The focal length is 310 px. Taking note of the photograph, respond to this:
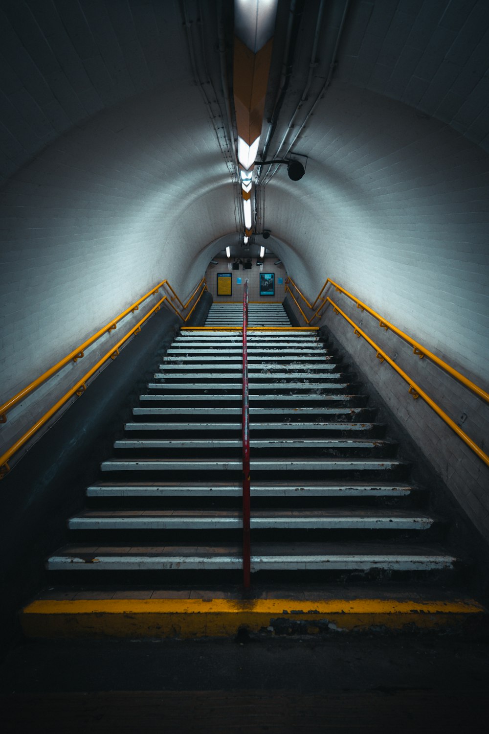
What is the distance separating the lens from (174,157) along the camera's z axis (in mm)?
3539

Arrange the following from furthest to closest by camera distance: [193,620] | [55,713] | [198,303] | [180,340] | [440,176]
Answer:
[198,303] > [180,340] > [440,176] > [193,620] > [55,713]

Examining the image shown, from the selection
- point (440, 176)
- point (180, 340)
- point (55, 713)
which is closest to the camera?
point (55, 713)

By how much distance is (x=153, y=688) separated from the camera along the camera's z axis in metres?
1.58

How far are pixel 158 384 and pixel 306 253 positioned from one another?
5.56m

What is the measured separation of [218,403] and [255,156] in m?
3.17

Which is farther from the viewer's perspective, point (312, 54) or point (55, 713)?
point (312, 54)

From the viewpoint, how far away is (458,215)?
2.25 meters

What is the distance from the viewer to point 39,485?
2.28 meters

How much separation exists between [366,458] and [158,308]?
4.30 metres

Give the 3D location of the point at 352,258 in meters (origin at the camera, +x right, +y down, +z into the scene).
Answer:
(1.68, -1.68, 4.74)

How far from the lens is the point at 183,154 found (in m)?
3.61

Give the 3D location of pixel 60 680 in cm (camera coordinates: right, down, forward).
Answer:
(-98, 167, 163)

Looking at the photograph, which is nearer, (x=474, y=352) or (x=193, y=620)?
(x=193, y=620)

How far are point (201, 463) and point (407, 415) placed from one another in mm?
2112

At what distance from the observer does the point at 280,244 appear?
34.7 feet

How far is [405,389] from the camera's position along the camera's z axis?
3227mm

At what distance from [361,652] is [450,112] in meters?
3.18

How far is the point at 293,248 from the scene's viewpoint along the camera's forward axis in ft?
29.5

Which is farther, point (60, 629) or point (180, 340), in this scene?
point (180, 340)

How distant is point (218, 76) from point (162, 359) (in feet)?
11.2

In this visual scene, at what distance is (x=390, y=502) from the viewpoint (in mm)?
2607

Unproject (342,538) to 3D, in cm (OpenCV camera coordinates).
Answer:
(76, 133, 238)
